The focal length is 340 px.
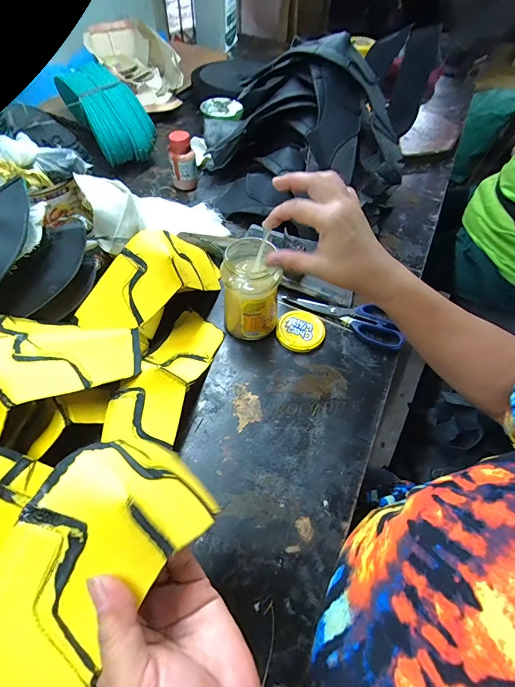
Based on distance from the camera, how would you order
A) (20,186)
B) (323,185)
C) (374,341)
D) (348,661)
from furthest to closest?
(374,341) > (20,186) > (323,185) > (348,661)

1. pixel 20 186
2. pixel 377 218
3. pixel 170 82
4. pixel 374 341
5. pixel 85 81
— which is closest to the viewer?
pixel 20 186

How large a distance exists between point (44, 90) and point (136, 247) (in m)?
1.104

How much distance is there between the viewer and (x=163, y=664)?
17.0 cm

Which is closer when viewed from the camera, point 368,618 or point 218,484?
point 368,618

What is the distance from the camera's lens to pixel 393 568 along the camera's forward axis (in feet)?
0.800

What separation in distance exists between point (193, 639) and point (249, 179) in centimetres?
64.6

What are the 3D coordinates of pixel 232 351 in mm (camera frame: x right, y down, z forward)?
(-36, 12, 486)

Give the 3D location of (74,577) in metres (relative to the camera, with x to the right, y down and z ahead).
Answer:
(-0.103, 0.131, 0.189)

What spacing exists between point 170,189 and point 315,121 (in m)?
0.315

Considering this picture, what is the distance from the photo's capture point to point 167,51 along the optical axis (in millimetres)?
905

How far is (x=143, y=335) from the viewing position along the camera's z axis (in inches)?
18.85

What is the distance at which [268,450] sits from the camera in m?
0.406

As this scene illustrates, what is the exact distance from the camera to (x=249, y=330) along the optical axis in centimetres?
47.0

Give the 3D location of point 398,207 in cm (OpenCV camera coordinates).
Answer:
(29.3, -28.2, 69.6)

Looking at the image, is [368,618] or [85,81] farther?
[85,81]

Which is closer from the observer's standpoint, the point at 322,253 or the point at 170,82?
the point at 322,253

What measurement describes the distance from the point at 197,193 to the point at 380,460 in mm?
1008

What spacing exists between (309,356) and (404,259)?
0.287m

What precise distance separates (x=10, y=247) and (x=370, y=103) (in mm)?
563

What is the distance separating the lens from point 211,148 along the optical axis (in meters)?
0.631

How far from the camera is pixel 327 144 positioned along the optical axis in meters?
0.552

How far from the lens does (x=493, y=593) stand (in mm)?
182
